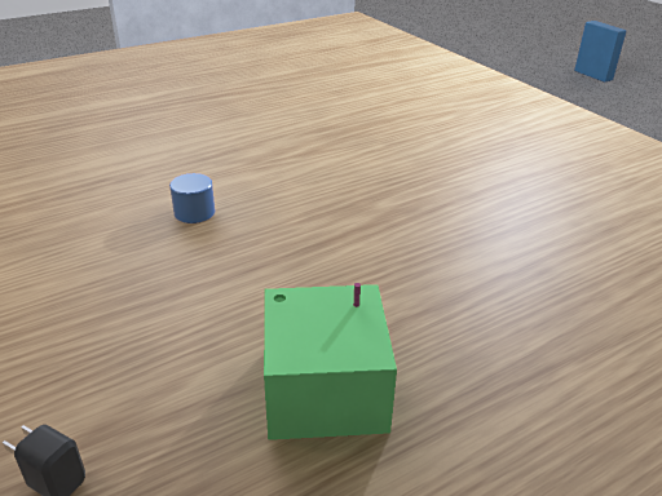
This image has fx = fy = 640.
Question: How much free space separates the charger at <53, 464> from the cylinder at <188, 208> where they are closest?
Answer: Approximately 0.26 metres.

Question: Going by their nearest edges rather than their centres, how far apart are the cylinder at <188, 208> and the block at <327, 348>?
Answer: Approximately 0.19 metres.

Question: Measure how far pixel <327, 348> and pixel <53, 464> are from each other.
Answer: Approximately 0.16 metres.

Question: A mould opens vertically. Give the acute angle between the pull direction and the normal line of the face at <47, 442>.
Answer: Approximately 0°.

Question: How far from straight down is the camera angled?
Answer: Approximately 55°.

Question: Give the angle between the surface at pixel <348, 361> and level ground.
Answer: Approximately 0°.

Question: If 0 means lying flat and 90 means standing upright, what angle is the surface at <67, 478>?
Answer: Approximately 90°.

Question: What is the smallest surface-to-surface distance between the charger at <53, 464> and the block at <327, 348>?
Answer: Approximately 0.11 metres.

